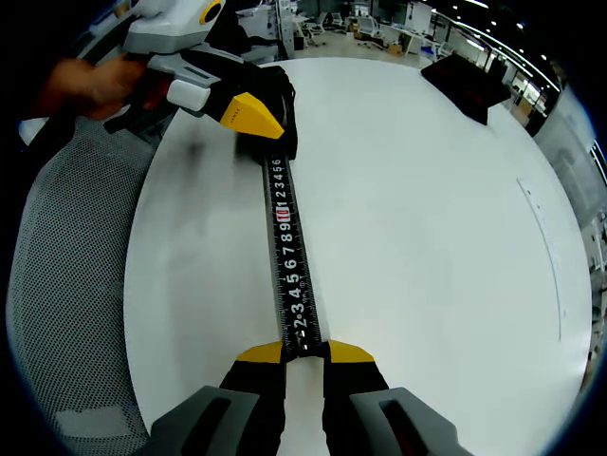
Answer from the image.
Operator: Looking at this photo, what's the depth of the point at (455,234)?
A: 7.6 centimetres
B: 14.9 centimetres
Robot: B: 14.9 centimetres
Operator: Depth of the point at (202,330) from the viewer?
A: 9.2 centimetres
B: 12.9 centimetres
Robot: B: 12.9 centimetres
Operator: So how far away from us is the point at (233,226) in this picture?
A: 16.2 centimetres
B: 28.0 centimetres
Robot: A: 16.2 centimetres
